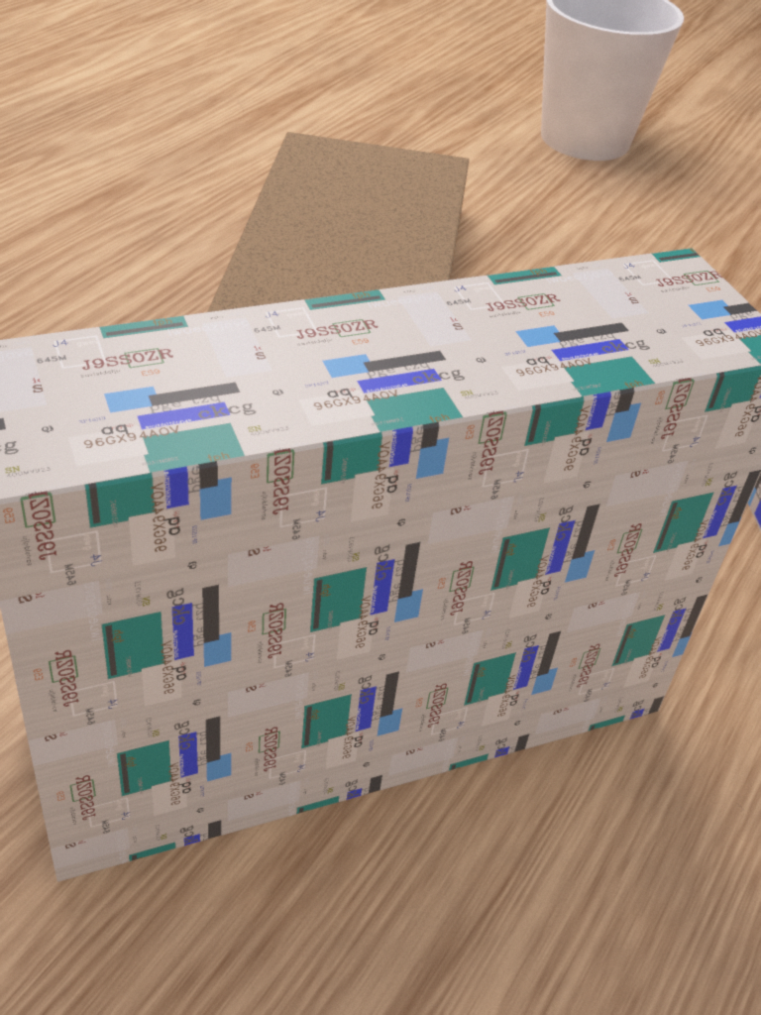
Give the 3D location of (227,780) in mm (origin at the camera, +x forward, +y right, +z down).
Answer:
(333, -45, 80)

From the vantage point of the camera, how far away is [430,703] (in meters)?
0.34

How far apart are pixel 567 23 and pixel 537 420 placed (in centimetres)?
46.9

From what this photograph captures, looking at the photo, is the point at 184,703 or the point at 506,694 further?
the point at 506,694

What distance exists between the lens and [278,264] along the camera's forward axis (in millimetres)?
533

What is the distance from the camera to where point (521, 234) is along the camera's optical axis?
64.0 cm

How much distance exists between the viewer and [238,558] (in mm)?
270

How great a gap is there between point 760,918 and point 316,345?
22.3 cm

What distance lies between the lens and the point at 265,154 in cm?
68.2

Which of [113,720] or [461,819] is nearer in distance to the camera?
[113,720]

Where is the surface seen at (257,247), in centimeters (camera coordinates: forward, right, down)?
(54.2, -5.9, -12.4)

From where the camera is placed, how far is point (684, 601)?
1.174 feet

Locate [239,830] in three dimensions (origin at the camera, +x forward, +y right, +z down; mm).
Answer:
(354, -44, 100)

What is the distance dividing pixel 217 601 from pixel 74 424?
0.06 meters

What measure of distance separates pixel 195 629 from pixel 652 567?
0.456 feet

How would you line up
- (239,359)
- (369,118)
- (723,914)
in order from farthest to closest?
1. (369,118)
2. (723,914)
3. (239,359)

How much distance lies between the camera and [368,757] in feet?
1.16

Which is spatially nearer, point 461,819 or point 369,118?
point 461,819

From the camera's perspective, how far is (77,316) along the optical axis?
1.786 feet

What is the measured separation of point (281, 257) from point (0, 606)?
0.32 m

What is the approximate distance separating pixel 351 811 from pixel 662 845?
10.0cm

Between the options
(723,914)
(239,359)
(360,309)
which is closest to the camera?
(239,359)

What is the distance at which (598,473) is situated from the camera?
0.30 metres
